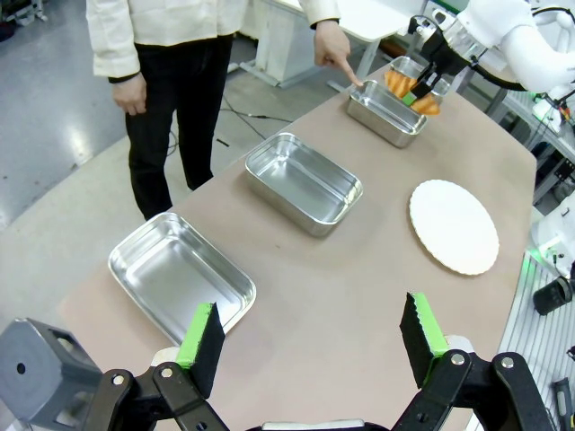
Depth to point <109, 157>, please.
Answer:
The depth of point <109, 157> is 162.6 centimeters.
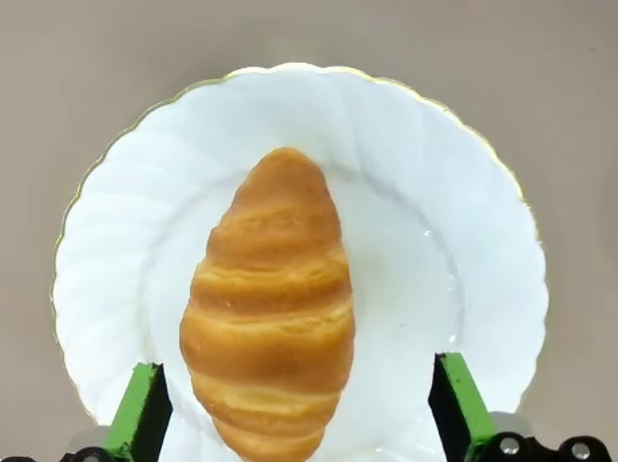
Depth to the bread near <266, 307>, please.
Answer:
The depth of the bread near <266, 307> is 16.6 centimeters.
